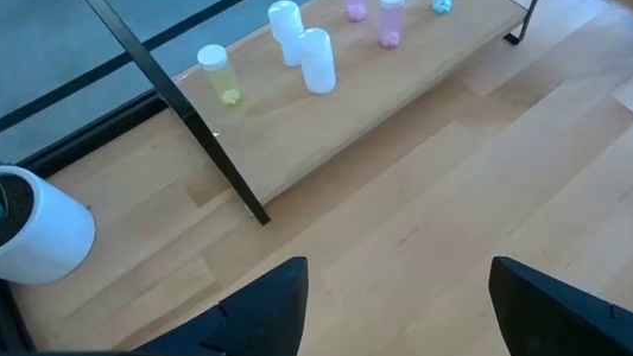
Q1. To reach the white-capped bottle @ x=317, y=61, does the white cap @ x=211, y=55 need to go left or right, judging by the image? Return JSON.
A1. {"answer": "right"}

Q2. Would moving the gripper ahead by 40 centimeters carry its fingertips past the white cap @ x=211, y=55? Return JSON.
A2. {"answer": true}

